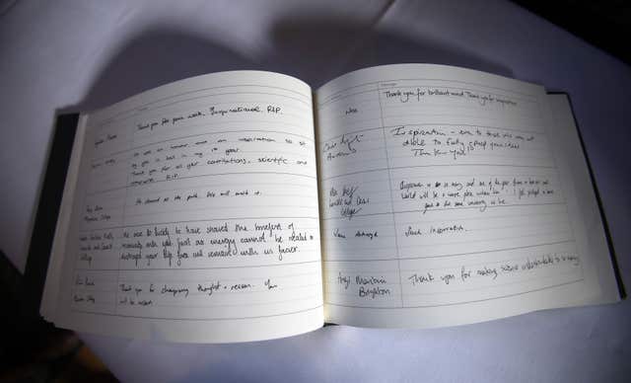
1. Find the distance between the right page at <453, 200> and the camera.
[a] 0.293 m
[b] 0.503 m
[a]
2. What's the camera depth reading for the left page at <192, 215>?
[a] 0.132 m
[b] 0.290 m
[b]
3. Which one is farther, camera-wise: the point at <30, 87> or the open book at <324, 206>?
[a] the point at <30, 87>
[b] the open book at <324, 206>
[a]
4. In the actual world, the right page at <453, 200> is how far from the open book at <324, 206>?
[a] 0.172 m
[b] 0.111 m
[b]
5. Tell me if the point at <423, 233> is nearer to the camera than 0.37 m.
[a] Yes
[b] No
[a]
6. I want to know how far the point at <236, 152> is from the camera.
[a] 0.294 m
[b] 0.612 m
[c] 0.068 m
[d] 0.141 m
[a]
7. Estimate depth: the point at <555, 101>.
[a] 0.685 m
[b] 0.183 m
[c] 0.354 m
[c]
